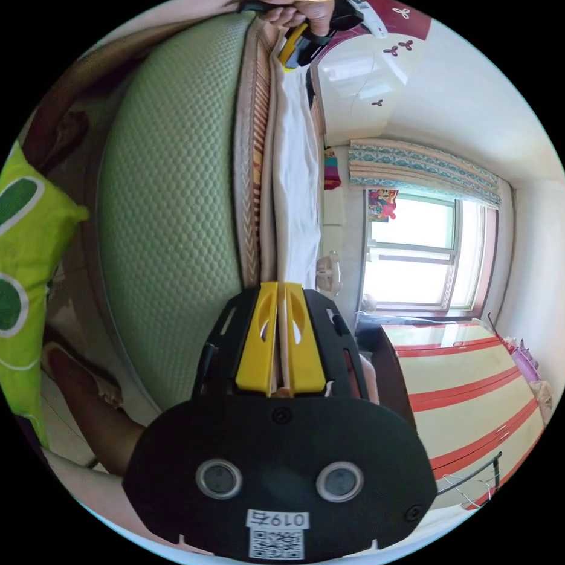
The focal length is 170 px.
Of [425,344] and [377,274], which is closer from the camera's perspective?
[425,344]

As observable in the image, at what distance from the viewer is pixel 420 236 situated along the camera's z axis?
2.148m

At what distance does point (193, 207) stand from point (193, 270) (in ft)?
0.189

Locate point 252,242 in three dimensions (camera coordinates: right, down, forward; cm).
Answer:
(-3.6, -4.9, 20.1)

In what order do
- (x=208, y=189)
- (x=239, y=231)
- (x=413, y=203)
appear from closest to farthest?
1. (x=208, y=189)
2. (x=239, y=231)
3. (x=413, y=203)

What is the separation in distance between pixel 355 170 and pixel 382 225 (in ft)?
3.148

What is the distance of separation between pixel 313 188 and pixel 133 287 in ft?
1.557

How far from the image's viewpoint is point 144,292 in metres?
0.128

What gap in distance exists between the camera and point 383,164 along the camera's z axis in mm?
1608

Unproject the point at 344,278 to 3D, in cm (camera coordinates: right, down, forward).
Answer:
(89.9, -5.4, 235.6)

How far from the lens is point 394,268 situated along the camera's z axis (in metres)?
2.409

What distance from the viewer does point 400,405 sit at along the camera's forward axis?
0.941 m

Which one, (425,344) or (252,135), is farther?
(425,344)

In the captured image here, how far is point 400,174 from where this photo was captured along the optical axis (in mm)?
1588

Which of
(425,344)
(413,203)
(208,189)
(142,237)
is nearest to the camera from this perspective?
(142,237)

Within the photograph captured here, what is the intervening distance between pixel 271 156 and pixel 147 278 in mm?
218

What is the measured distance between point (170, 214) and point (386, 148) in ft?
8.520

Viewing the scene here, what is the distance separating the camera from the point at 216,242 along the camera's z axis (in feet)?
0.518

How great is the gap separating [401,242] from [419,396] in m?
2.212

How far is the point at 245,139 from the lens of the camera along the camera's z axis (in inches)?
6.05

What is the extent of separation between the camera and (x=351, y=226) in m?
2.132

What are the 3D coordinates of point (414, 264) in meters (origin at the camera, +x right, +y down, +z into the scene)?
(2.199, -0.305, 2.305)

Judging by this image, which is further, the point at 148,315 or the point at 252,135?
the point at 252,135
